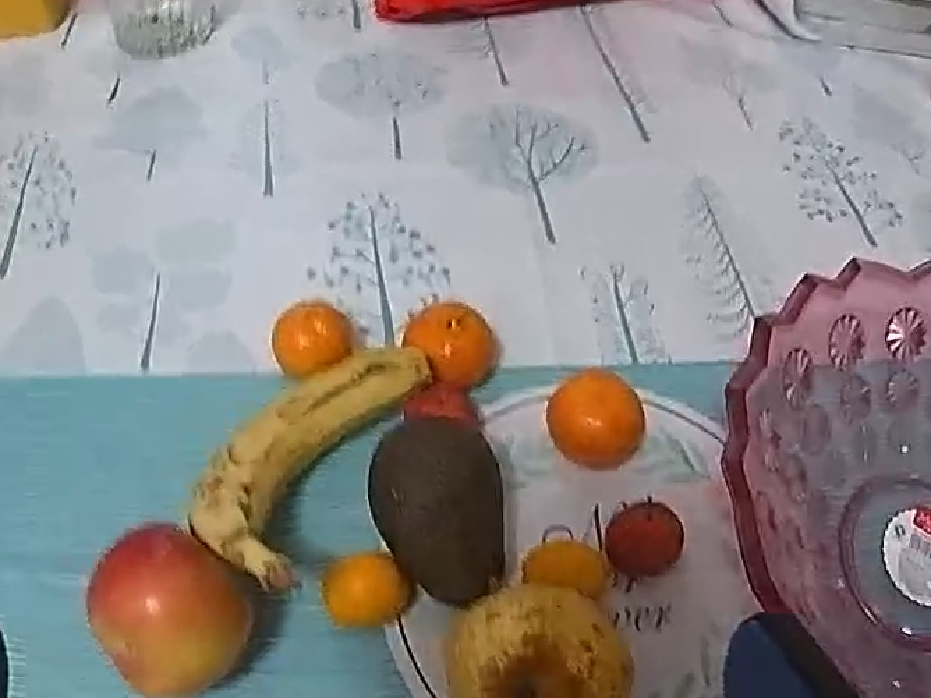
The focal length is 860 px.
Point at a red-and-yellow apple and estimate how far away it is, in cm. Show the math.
Pixel: (170, 609)
Edge pixels: (105, 551), (229, 674)
Size in pixels = sqrt((229 - 105)^2 + (674 - 551)^2) = 175 px
Physical size: about 6.7 cm
Depth = focal length * physical size / size in pixels = 860 * 6.7 / 175 = 32.9 cm
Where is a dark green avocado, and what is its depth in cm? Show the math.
Pixel: (439, 512)
Edge pixels: (433, 417), (440, 604)
Size in pixels = sqrt((440 - 433)^2 + (604 - 417)^2) = 187 px
Physical size: about 7.7 cm
Depth = focal length * physical size / size in pixels = 860 * 7.7 / 187 = 35.4 cm
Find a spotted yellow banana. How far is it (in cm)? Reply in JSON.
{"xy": [300, 442], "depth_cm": 37.9}
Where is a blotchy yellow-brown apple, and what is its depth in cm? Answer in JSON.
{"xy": [540, 672], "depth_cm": 29.0}
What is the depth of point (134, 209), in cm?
50.6
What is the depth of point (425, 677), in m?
0.34
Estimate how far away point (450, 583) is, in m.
0.33
